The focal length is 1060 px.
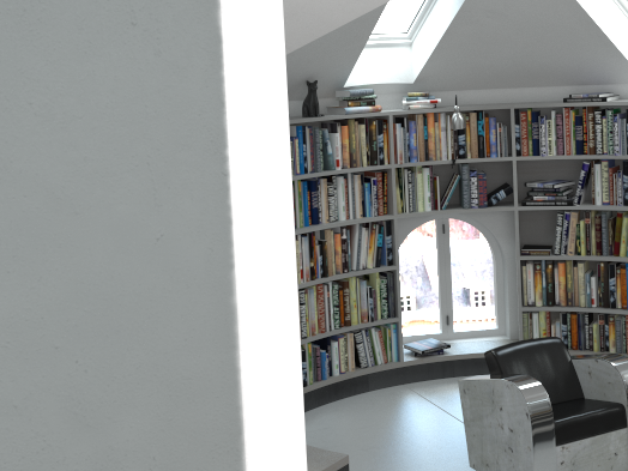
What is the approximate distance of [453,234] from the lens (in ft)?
114

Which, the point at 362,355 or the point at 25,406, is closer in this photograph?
the point at 25,406

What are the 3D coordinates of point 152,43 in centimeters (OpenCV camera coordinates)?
(-38, -46, 253)

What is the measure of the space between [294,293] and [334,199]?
5.05 m

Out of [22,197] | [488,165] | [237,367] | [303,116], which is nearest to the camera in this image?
[22,197]

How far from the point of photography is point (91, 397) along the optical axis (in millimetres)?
2598

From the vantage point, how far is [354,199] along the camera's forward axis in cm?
781

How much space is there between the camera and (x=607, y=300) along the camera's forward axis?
7.88 meters

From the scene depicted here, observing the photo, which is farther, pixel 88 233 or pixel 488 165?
pixel 488 165

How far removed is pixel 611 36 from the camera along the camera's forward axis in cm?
732

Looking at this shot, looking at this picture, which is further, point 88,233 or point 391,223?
point 391,223

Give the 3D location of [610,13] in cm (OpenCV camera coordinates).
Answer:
(210, -156, 729)

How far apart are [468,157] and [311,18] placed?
12.8ft

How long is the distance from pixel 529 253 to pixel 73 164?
5.94 meters

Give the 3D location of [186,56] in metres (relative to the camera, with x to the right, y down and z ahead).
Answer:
(-0.31, -0.43, 2.56)

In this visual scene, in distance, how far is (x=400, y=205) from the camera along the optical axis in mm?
7966

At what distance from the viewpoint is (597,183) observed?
25.6ft

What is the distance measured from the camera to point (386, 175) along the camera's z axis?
7.92 m

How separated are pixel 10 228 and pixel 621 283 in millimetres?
6108

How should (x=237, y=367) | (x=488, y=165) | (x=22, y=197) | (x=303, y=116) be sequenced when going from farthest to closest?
(x=488, y=165), (x=303, y=116), (x=237, y=367), (x=22, y=197)

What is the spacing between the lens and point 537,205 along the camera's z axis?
7937 mm

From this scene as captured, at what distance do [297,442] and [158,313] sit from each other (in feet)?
1.66

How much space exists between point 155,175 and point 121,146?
0.11m
